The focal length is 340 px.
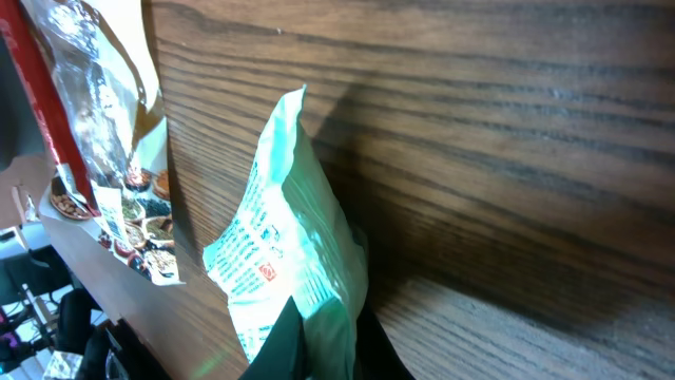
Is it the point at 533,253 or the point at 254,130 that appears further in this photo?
the point at 254,130

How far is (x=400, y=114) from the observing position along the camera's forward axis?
0.284 feet

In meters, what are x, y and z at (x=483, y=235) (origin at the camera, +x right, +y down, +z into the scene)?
(0.036, 0.011, 0.083)

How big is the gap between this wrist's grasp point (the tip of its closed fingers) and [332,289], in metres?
0.02

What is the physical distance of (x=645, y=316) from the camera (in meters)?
0.07

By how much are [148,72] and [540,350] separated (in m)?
0.18

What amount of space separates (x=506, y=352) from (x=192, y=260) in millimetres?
179

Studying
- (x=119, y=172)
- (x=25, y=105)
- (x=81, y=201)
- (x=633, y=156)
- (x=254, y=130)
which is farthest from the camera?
(x=25, y=105)

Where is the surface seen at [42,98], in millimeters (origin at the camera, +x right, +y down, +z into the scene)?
(-152, -47, 176)

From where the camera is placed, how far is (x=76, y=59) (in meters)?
0.16

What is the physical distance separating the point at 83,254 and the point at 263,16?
49.5 centimetres

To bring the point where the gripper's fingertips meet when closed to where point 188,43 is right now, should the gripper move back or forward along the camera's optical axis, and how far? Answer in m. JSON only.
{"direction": "forward", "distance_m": 0.041}

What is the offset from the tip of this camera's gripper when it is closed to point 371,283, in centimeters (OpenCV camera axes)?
(1.3, -0.3, 1.9)

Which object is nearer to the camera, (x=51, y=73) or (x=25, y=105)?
(x=51, y=73)

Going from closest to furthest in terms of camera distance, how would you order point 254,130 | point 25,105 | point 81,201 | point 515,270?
point 515,270 < point 254,130 < point 81,201 < point 25,105

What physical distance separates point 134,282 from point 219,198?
0.23 metres

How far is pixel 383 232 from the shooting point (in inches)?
4.06

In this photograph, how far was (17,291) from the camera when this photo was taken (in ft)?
7.34

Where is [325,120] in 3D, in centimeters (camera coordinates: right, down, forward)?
(-0.3, -2.0, 10.3)

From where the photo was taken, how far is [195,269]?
0.21 meters

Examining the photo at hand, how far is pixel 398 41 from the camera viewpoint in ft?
0.26

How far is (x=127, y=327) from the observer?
16.98 inches

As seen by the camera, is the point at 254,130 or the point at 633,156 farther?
the point at 254,130

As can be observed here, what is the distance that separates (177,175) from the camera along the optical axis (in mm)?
183

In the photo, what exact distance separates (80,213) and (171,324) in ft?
0.39

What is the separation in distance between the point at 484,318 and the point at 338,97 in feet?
0.24

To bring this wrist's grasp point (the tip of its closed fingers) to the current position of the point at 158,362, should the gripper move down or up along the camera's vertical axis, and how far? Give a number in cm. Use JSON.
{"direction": "down", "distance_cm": 16.3}
